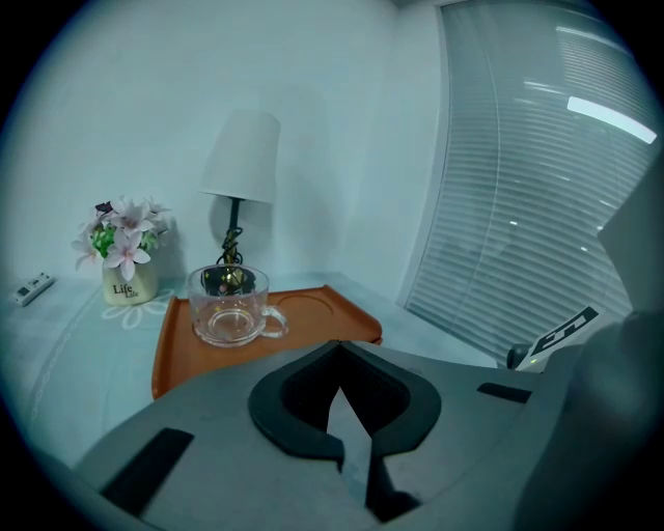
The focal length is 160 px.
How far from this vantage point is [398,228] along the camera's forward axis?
0.463 metres

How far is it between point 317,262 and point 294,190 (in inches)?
10.34

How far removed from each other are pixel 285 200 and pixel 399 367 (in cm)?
45.9

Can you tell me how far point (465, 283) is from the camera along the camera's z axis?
1.100 ft

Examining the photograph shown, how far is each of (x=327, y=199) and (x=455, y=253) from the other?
42.3cm

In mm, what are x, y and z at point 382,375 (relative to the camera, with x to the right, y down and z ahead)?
(23, 54, 65)

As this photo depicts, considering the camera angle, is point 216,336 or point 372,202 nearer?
point 216,336

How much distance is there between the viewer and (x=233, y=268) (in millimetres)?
310

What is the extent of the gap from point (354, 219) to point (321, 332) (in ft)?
1.602

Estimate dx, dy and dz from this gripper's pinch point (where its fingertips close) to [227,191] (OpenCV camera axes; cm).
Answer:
(-18.1, -17.2, 10.3)

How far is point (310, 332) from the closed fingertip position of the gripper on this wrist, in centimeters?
8.1

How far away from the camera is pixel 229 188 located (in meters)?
0.214

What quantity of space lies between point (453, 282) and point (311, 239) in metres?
0.447

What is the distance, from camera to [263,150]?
0.234 metres

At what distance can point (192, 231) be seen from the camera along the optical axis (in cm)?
29.6

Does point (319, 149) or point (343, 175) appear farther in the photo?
point (343, 175)

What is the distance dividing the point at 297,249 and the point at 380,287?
0.303 metres

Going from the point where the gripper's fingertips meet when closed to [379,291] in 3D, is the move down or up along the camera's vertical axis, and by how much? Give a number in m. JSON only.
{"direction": "down", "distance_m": 0.041}

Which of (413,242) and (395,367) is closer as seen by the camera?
(395,367)

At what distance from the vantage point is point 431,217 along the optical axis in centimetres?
39.4

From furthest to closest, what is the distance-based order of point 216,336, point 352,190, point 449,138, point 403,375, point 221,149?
point 352,190 → point 449,138 → point 221,149 → point 216,336 → point 403,375

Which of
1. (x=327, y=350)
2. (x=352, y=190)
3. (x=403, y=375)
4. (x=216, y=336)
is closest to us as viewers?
(x=403, y=375)

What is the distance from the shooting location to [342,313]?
0.229 metres

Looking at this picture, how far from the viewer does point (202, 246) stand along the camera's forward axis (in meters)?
0.321

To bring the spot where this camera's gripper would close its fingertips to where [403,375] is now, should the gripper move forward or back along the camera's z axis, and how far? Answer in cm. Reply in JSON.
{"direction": "back", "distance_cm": 5.1}

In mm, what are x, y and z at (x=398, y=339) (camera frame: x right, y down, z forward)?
(132, 155, 291)

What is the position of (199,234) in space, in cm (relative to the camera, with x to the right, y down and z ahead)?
(-32.6, -7.1, 30.9)
